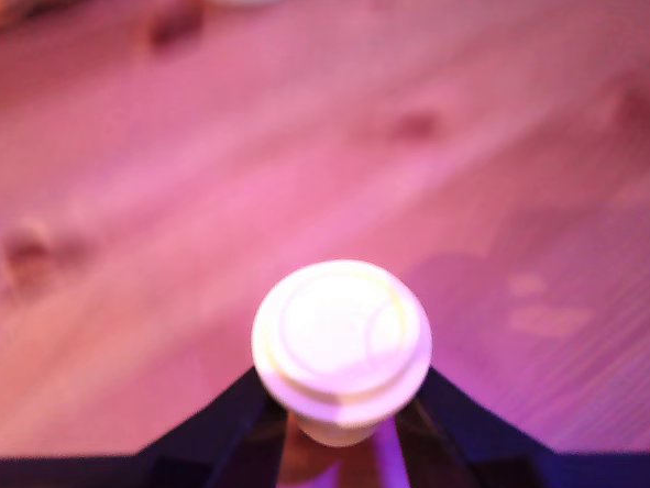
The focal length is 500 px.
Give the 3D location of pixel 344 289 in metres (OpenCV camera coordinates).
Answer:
(0.004, 0.010, 0.106)

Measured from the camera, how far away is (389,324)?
10.1cm

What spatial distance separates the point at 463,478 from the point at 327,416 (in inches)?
1.02

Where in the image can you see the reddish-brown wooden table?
[161, 201]

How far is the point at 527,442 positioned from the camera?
8.2 cm

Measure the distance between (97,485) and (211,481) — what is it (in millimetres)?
24

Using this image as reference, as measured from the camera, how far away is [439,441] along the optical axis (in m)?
0.09

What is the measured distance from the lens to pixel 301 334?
0.326ft

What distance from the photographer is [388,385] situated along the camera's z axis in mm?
94

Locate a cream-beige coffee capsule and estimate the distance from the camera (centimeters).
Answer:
(342, 333), 9.9 centimeters

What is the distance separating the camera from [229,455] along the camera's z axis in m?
0.08

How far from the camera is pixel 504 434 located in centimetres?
8.5

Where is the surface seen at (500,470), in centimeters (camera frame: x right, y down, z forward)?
(2.3, 2.9, 6.5)

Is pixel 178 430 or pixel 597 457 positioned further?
pixel 178 430

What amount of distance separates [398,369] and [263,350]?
2.7 cm

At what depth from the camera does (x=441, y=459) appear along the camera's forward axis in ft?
0.29

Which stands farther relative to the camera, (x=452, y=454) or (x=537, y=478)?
(x=452, y=454)
